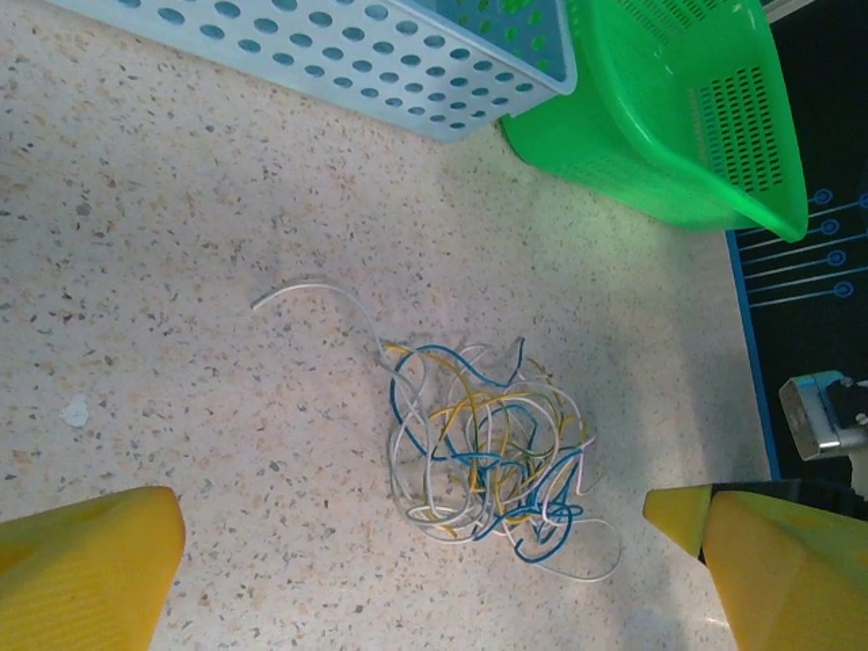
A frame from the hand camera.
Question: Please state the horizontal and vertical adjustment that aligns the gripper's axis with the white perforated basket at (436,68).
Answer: 4 mm left, 68 mm up

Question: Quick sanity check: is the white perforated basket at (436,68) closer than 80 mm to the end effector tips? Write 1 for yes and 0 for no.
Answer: 0

